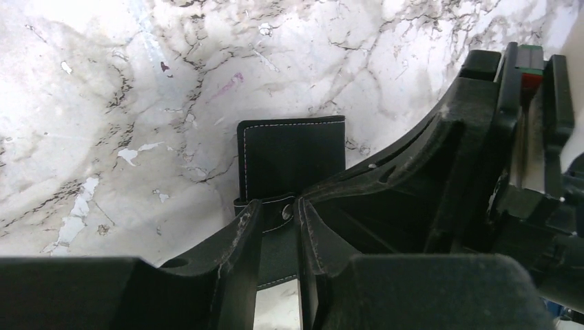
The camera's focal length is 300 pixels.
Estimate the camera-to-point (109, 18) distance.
In camera coordinates, point (109, 18) has a depth of 5.1 inches.
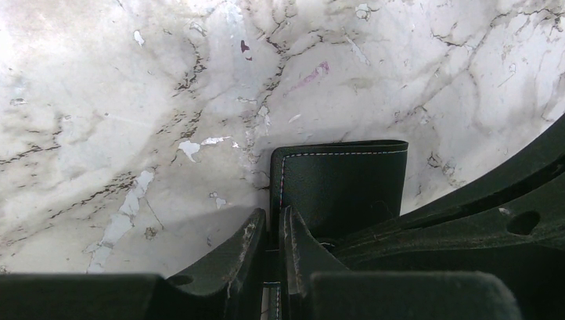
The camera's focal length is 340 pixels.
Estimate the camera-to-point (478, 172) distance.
In camera coordinates, point (478, 172) has a depth of 9.1 inches.
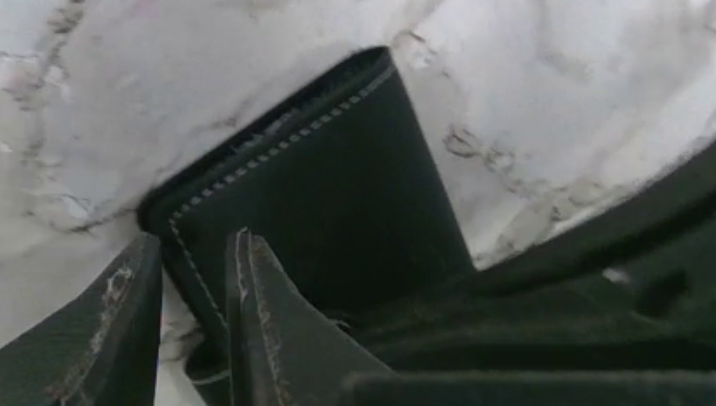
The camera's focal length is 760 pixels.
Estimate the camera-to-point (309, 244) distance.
In camera coordinates, point (309, 244) has a depth of 7.2 inches.
